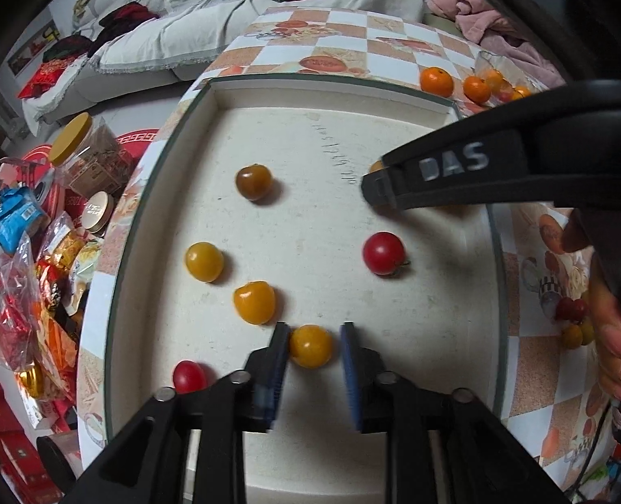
So how far is the point at (211, 290) from the point at (373, 241), in mm?
=> roughly 94 mm
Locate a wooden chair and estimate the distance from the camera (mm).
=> not in this picture
Distance, the point at (339, 322) to the tray at (150, 216), in mm?
=> roughly 128 mm
Could you estimate how far the point at (127, 339) is from the camera, in mm?
=> roughly 108 mm
How far does the yellow tomato at (311, 346) lie from the point of view of this shot, in mm?
=> roughly 109 mm
